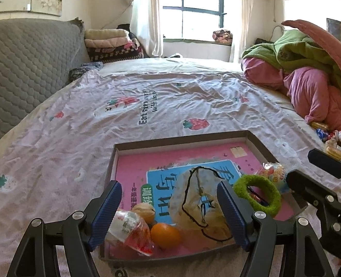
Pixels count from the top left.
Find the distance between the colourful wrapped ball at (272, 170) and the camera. 21.0 centimeters
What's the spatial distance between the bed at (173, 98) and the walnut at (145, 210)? 44.5 centimeters
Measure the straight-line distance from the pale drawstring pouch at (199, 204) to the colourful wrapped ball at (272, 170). 13.1 centimeters
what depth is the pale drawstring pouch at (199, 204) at 18.8 centimeters
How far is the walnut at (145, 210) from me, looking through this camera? 19.2 centimeters
